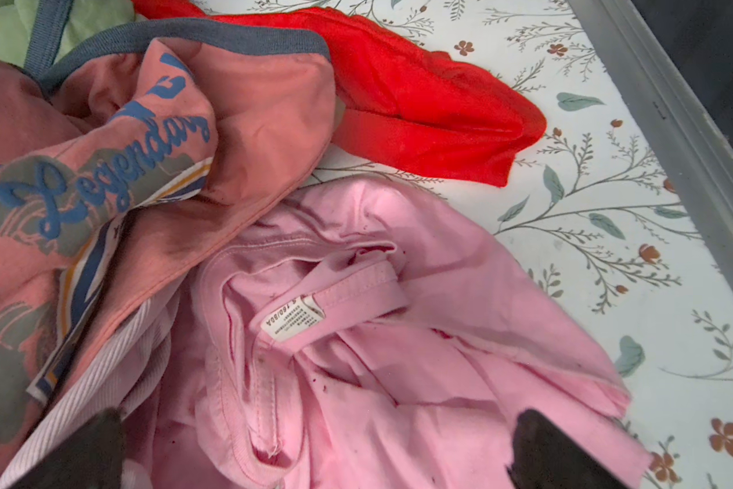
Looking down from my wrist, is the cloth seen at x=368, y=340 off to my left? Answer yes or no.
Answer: No
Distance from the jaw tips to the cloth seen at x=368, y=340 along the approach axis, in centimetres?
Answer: 10.3 centimetres
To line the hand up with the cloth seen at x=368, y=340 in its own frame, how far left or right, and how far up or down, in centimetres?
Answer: Right 2.9 centimetres; down 7.5 centimetres
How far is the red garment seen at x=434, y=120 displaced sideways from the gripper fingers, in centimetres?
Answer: Right 8.6 centimetres
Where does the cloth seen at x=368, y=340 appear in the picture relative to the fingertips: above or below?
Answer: Above
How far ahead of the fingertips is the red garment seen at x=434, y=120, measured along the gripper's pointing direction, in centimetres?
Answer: 21.6 centimetres
